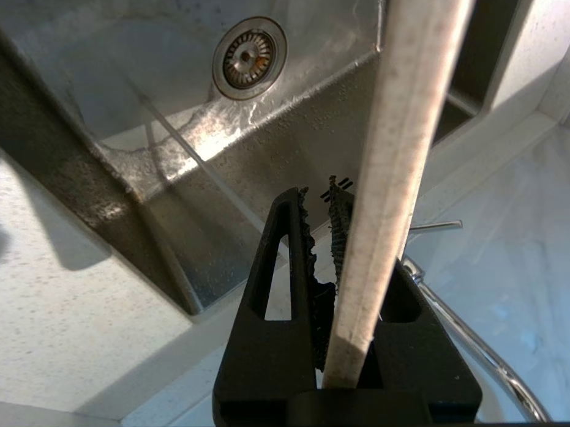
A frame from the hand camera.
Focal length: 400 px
Camera distance of the spot at (177, 319)?
Roughly 17.2 inches
How far into the scene is the drain seen at (249, 58), counting from the camera?
Roughly 21.4 inches
how far away is the spot at (131, 49) from the camera in this shot
Roughly 17.3 inches
For my depth test, please say which of the spot at (342, 14) and the spot at (20, 403) is the farther object.
The spot at (342, 14)
Looking at this photo, what's the depth of the spot at (261, 203)?
Roughly 21.4 inches
Using depth, how far is the drain seen at (249, 58) from the spot at (550, 407)?
Roughly 23.4 inches
